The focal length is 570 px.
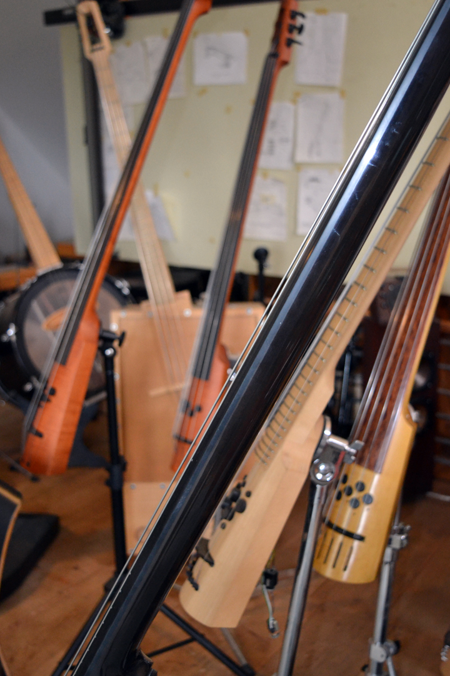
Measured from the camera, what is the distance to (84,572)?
1779mm

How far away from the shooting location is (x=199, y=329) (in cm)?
171

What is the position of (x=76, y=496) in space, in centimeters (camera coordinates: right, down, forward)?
(-57, 61, 220)

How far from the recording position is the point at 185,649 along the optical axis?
58.1 inches

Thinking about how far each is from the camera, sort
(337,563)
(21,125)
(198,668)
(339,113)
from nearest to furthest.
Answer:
(337,563), (198,668), (339,113), (21,125)

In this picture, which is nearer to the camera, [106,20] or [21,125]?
[106,20]

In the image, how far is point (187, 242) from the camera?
8.83 feet

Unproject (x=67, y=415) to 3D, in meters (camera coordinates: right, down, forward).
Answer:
(-0.43, 0.21, 1.55)

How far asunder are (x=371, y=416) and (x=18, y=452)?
6.53 ft

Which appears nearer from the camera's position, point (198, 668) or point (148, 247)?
point (198, 668)

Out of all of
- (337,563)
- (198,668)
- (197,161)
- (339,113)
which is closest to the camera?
(337,563)

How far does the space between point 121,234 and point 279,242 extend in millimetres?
868

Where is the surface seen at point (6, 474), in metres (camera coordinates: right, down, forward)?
(-0.90, 0.56, 2.35)

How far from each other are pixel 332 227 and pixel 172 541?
25 cm

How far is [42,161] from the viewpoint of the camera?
3.67 metres

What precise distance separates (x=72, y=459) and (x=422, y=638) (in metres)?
1.25

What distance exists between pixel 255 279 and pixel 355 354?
661 millimetres

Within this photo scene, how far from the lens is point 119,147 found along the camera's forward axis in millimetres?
1800

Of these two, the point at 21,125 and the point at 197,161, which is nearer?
the point at 197,161

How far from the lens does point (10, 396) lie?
7.80ft

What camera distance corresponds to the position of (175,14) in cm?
244

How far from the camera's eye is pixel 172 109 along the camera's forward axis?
2566 millimetres

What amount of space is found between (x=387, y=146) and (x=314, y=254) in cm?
9
